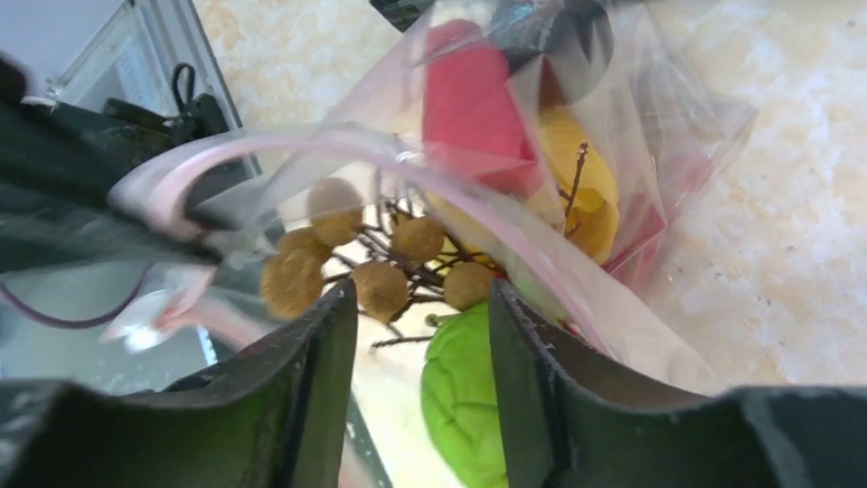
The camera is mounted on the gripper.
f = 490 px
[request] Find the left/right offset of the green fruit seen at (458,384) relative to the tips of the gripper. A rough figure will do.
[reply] Looks like 1 cm to the right.
